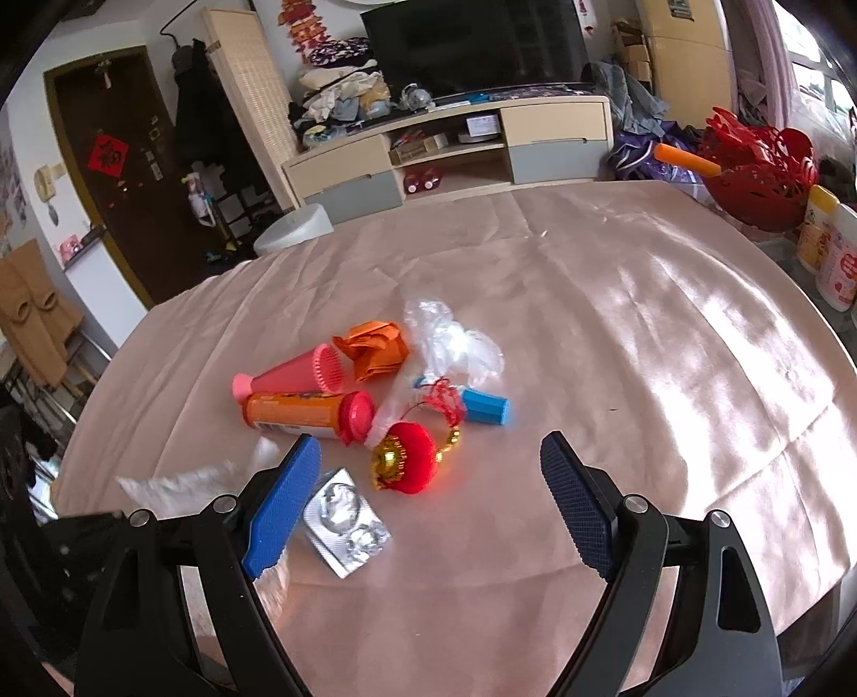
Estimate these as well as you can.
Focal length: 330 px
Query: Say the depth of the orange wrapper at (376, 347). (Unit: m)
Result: 0.219 meters
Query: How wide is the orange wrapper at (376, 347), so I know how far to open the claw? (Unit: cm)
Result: 4.0 centimeters
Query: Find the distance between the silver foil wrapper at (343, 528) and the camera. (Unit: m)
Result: 0.134 meters
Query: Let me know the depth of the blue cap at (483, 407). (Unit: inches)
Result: 6.8 inches
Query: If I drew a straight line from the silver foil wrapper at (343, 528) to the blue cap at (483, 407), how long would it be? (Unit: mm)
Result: 95 millimeters
